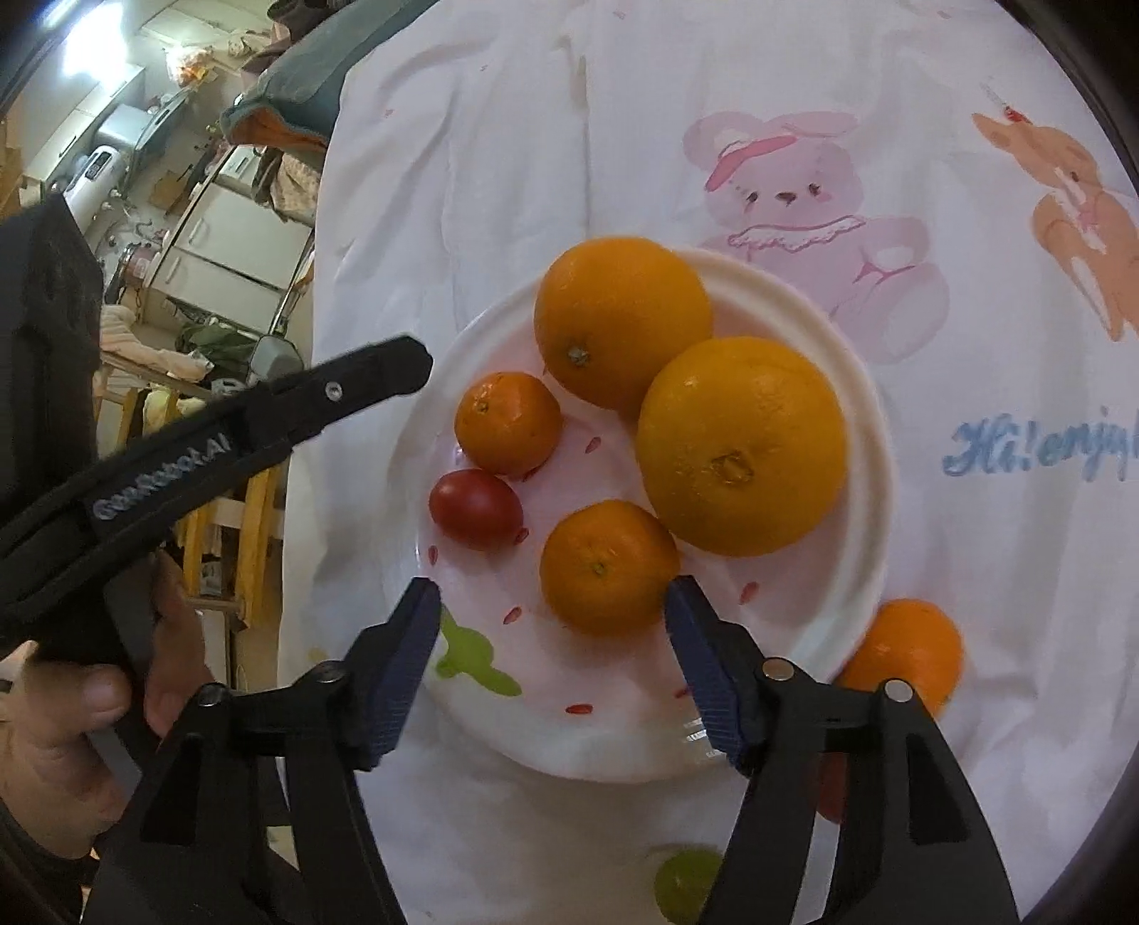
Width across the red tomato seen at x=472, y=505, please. ~38 millimeters
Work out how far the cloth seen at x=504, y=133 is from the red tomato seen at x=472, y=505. ~260 millimeters
